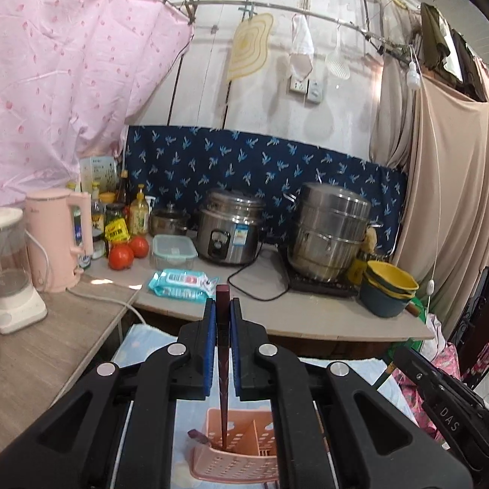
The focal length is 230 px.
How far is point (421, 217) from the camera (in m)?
0.833
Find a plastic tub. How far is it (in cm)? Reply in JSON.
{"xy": [170, 252], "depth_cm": 74.3}
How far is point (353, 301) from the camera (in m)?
0.757
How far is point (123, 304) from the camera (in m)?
0.503
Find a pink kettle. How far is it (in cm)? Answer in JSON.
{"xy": [53, 250], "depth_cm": 44.1}
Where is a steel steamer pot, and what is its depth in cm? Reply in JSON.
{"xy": [329, 225], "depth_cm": 69.1}
